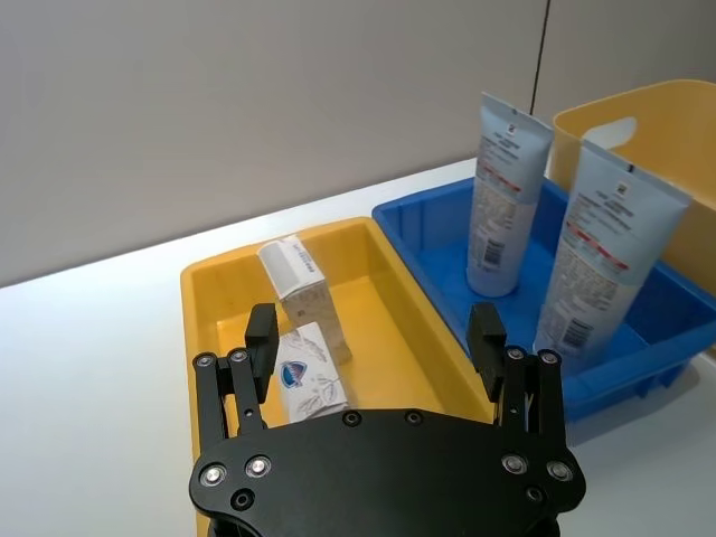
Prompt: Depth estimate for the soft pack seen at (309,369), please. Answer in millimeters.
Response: 256 mm

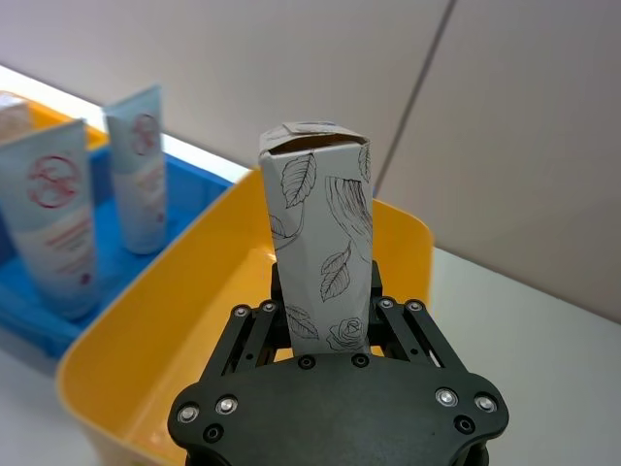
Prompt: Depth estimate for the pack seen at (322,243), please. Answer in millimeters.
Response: 122 mm

